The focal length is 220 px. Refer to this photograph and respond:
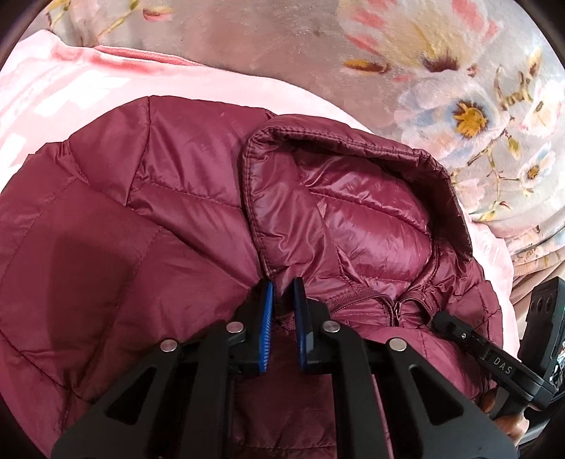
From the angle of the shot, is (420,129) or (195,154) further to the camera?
(420,129)

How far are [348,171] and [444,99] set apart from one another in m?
0.221

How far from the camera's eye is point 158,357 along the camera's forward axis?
0.183ft

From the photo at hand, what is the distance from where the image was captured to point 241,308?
0.297ft

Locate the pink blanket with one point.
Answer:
[71,92]

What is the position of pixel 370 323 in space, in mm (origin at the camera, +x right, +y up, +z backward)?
(59, -64, -128)

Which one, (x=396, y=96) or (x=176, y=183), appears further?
(x=396, y=96)

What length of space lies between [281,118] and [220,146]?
0.125 feet

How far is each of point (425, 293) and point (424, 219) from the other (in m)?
0.074

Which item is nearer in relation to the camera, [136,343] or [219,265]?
[136,343]

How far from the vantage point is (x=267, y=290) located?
0.335 ft

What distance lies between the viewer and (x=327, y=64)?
0.191 metres

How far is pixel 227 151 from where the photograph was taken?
0.113 meters

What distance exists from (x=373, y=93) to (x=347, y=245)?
0.704 feet

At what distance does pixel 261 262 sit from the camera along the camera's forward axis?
0.112m

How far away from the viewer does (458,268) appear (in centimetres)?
17.3

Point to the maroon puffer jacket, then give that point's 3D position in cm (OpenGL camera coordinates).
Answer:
(159,219), at (-5.8, 0.5, -9.1)

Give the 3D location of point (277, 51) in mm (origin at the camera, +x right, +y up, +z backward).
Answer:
(-5, 196, -181)

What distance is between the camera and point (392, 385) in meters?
0.051
